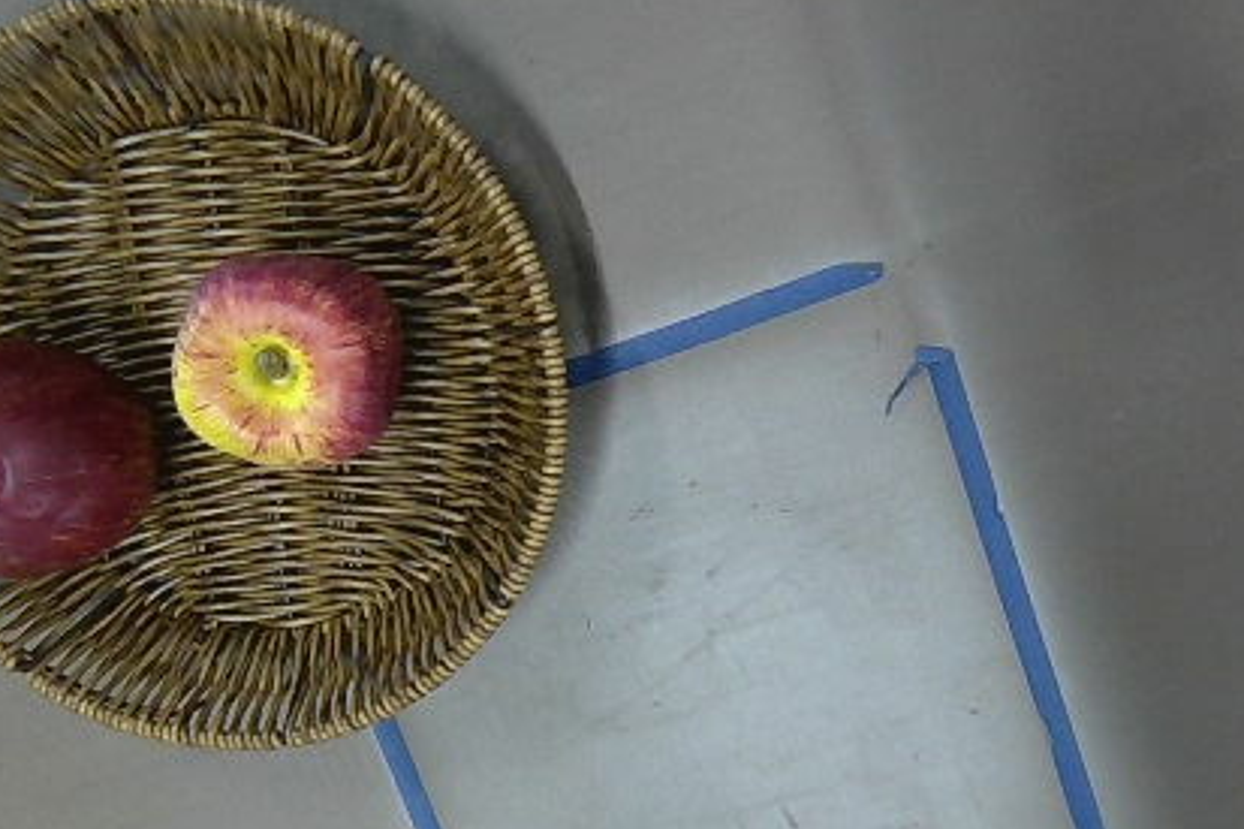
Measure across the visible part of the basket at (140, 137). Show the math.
Real span ≈ 24.9 cm
Edges: (37, 17), (379, 718)
Span in the image = √((379 - 37)² + (718 - 17)²) = 780 px
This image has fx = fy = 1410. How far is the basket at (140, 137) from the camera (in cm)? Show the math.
Depth = focal length · real span / span in the image = 1410 · 24.9 / 780 = 45.0 cm
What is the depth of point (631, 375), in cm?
49.0
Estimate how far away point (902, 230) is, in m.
0.47
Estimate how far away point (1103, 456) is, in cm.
48.2
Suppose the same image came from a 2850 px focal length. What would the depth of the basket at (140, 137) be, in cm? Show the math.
Depth = focal length · real span / span in the image = 2850 · 24.9 / 780 = 91.0 cm
